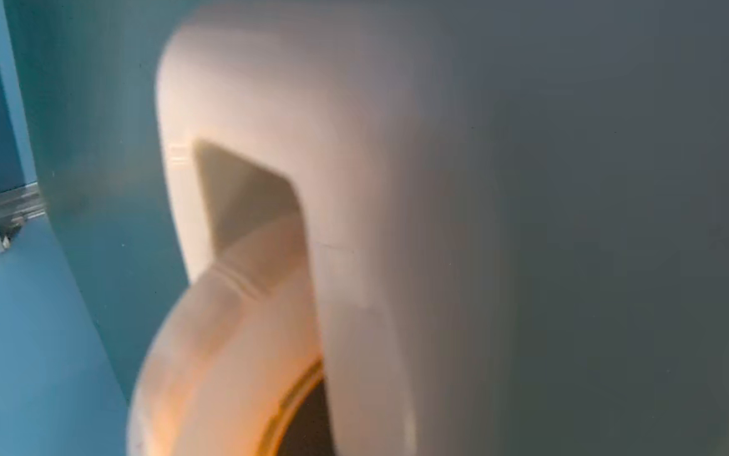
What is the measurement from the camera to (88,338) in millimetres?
769

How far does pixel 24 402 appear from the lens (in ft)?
2.331

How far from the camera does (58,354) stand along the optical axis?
0.749m

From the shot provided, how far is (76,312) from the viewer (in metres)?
0.776

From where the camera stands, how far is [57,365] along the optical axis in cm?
74.4
